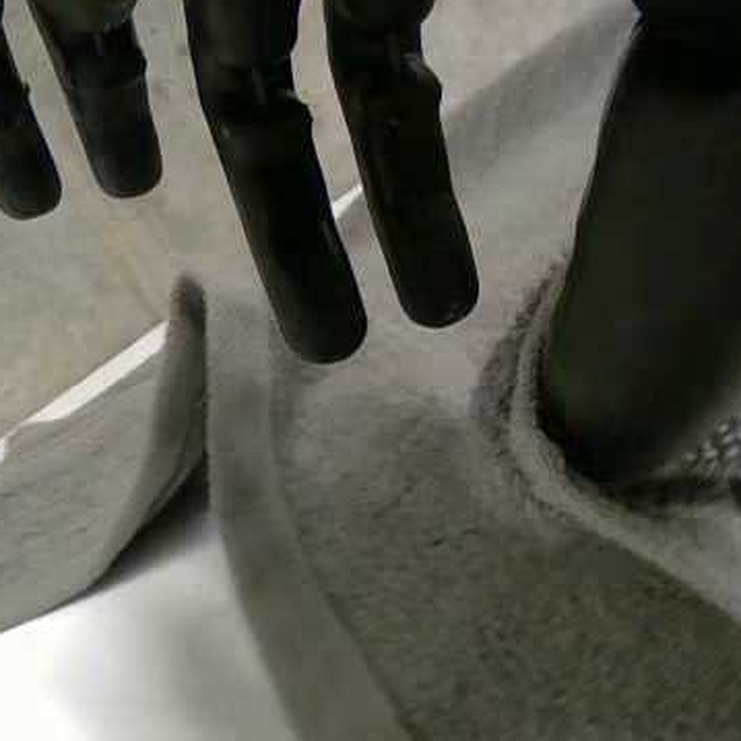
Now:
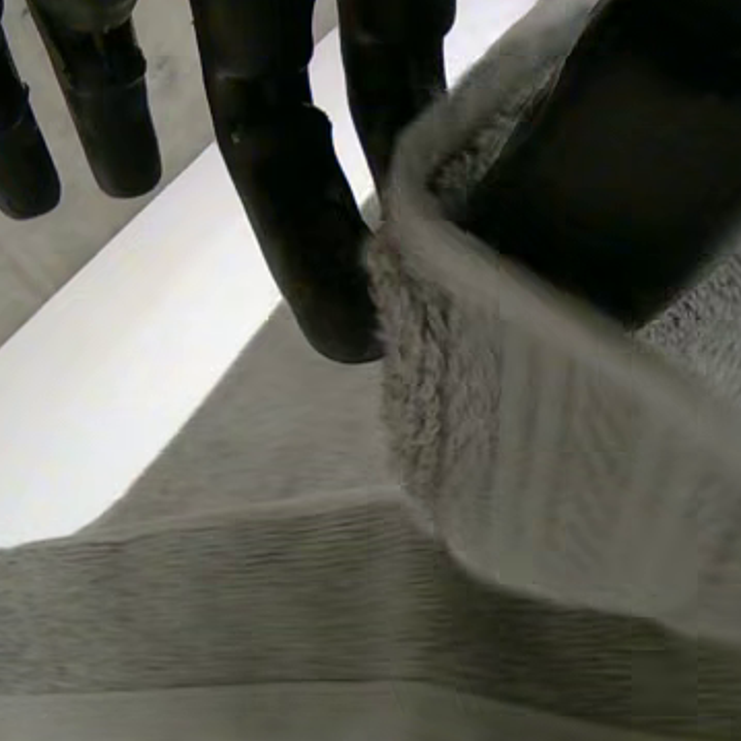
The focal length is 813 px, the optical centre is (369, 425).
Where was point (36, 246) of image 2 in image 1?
[157, 270]
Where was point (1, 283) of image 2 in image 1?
[117, 301]
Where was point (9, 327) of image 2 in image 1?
[119, 344]
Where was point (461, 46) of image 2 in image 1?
hidden
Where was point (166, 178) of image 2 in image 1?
hidden
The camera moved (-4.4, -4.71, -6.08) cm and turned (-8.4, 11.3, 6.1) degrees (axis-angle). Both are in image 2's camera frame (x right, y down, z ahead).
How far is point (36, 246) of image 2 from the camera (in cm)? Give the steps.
Match in image 1: (157, 270)
Lens distortion: small
Without the rotation = (157, 270) rotated by (8.4, -11.3, -6.1) degrees = (-63, 160)
Disparity in x = -63 - 36 = -99 px
Pixels from centre = -63 - 369 = -432 px
Depth = (focal length * move right - pixels from centre * move ahead) / disparity = (813 * (-4.4) - (-432) * (-6.08)) / (-99) = (-3577.2 - 2626.56) / (-99) = -6203.76 / (-99) = 62.7 cm
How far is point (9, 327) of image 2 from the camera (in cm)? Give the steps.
Match in image 1: (119, 344)
Lens distortion: small
Without the rotation = (119, 344) rotated by (8.4, -11.3, -6.1) degrees = (-95, 248)
Disparity in x = -95 - 9 = -104 px
Pixels from centre = -95 - 369 = -464 px
Depth = (focal length * move right - pixels from centre * move ahead) / disparity = (813 * (-4.4) - (-464) * (-6.08)) / (-104) = (-3577.2 - 2821.12) / (-104) = -6398.32 / (-104) = 61.5 cm
